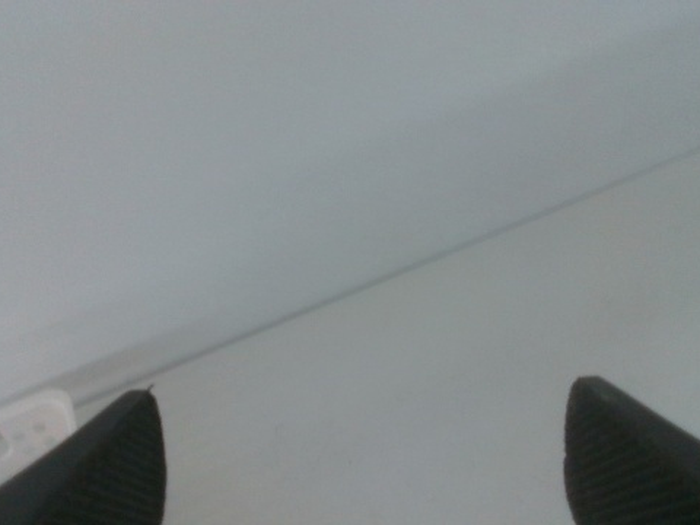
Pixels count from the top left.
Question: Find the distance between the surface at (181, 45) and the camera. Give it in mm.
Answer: 468 mm.

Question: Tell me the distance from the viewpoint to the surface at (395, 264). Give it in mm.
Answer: 706 mm.

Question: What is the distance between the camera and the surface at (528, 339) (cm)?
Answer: 62.4 cm.

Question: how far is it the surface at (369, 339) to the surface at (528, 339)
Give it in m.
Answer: 0.153 m.

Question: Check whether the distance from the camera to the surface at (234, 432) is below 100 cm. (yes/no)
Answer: Yes.

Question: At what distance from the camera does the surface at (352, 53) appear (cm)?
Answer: 52.3 cm.

